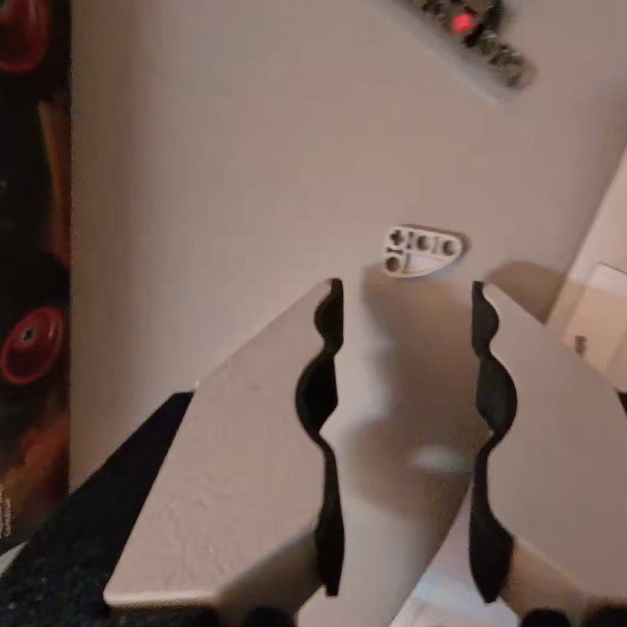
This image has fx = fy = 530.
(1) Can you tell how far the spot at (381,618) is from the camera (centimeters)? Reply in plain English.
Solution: Measured from the camera, the spot at (381,618) is 17.3 cm away.
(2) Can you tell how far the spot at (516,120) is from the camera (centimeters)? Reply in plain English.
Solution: Measured from the camera, the spot at (516,120) is 15.3 cm away.
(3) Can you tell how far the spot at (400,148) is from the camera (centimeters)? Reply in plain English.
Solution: Measured from the camera, the spot at (400,148) is 16.5 cm away.
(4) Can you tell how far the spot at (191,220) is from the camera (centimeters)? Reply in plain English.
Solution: Measured from the camera, the spot at (191,220) is 18.9 cm away.
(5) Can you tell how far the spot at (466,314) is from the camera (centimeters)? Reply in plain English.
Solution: Measured from the camera, the spot at (466,314) is 11.5 cm away.
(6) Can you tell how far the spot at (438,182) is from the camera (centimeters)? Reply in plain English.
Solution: Measured from the camera, the spot at (438,182) is 16.2 cm away.
